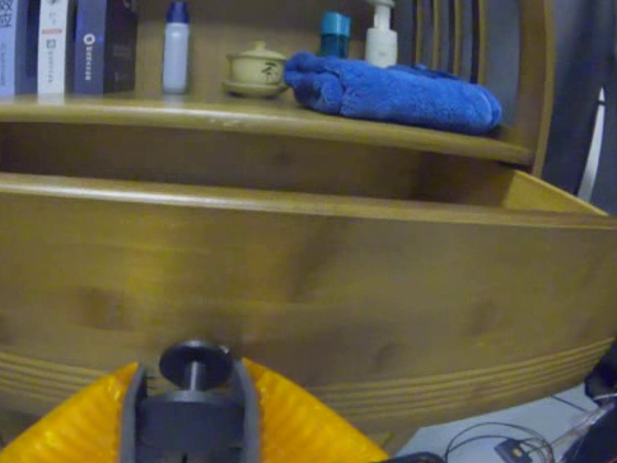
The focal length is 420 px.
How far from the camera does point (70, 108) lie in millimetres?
231

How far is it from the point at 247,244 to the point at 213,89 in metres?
0.50

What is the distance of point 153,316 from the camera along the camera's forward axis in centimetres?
15.3

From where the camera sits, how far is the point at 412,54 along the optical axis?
1.709 ft

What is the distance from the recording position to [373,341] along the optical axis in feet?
0.60

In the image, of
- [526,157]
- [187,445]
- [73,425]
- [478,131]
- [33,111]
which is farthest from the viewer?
[478,131]

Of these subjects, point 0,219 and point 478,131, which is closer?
point 0,219

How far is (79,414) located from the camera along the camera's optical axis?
99mm

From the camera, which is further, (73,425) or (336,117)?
(336,117)

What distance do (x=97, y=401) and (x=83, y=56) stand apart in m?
0.43

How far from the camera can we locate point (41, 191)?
125 millimetres

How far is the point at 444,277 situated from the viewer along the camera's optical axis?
178mm

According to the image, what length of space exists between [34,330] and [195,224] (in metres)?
0.09

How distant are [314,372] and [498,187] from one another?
0.832 ft

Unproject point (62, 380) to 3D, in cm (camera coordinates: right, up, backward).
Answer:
(-10.4, -8.0, -15.1)

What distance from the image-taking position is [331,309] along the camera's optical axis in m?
0.17

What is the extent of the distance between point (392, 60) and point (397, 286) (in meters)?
0.47

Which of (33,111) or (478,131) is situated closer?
(33,111)

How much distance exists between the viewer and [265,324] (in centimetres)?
16.5

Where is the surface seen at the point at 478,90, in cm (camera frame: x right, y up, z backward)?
(16.9, 14.3, -34.8)

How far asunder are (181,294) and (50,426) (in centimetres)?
7.7

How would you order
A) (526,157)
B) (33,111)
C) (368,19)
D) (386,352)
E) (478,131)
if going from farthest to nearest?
(368,19), (478,131), (526,157), (33,111), (386,352)

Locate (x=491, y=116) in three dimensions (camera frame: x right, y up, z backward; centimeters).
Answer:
(17.7, 11.5, -34.7)
